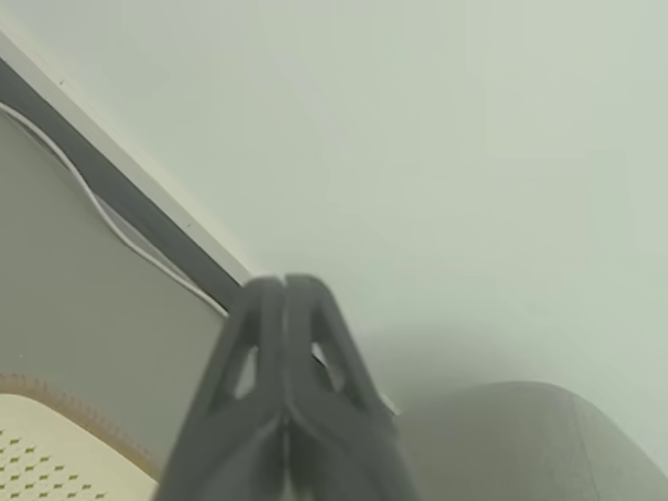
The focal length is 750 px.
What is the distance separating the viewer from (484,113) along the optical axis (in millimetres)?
767

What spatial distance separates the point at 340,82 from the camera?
0.759m

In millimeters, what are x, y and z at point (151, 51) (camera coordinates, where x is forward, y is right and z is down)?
(756, -186, -205)

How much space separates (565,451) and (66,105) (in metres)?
0.621

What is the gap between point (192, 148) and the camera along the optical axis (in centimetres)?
82.3

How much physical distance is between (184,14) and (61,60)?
0.150 m

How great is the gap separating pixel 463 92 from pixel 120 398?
1.507 feet

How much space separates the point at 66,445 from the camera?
492mm

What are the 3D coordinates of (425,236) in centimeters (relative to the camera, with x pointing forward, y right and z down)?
(86.8, 10.6, -1.6)

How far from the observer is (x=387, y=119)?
781 millimetres

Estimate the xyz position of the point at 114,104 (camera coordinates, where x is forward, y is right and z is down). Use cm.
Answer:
(79.7, -23.6, -15.9)

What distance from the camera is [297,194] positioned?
846mm

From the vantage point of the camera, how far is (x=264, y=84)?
76.9 centimetres

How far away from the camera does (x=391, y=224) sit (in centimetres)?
86.2

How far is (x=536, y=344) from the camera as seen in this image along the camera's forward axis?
3.131 ft

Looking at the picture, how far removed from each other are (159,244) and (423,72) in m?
0.375
